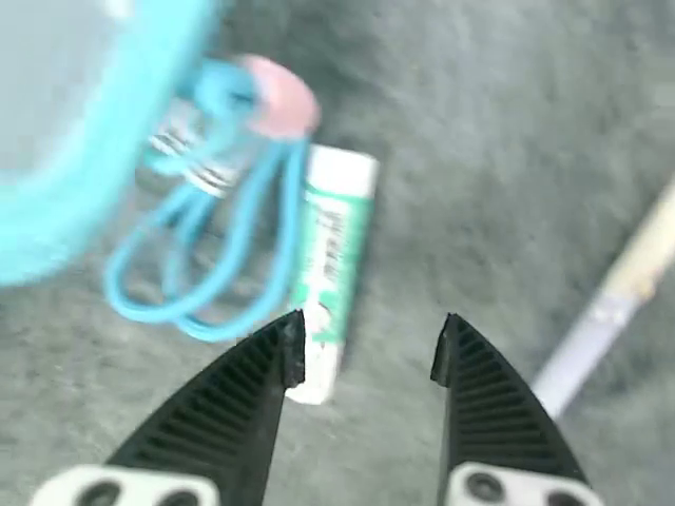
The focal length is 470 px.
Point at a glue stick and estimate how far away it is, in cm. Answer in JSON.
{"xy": [341, 176], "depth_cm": 14.3}
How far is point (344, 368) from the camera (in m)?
0.17
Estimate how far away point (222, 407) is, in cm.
9.4
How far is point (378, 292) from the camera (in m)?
0.17
